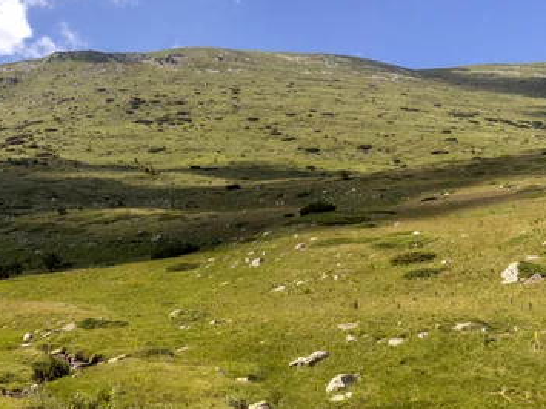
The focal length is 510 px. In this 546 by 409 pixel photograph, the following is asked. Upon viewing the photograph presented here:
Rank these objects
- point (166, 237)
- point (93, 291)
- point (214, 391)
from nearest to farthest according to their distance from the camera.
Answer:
point (214, 391), point (93, 291), point (166, 237)

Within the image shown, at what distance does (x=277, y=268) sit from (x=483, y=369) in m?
20.0

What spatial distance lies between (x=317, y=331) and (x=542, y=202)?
3115 cm

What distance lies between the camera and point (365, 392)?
19046 mm

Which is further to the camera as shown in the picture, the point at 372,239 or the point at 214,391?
the point at 372,239

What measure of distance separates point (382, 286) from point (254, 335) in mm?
9021

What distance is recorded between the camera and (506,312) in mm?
23108

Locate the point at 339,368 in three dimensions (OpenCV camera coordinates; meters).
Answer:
(2.52, 6.49, 20.96)

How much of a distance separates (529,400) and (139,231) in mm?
52130

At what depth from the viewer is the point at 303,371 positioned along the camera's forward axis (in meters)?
21.3

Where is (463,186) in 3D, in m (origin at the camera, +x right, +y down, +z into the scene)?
(24.71, -2.40, 70.72)

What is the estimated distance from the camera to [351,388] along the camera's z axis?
63.8 ft

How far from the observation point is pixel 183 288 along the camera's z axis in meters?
37.9

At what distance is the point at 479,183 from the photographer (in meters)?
71.6

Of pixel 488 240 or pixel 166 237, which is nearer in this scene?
pixel 488 240

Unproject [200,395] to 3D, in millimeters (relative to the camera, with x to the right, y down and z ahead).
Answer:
(-2716, 7047, 18782)

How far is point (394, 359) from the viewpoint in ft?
68.6

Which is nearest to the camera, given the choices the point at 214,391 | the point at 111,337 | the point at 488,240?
the point at 214,391

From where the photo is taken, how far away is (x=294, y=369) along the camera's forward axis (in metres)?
21.6

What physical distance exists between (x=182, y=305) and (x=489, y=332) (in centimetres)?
1891

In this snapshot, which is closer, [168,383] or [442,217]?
[168,383]

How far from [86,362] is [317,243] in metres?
21.4

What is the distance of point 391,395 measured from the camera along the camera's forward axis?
18697mm
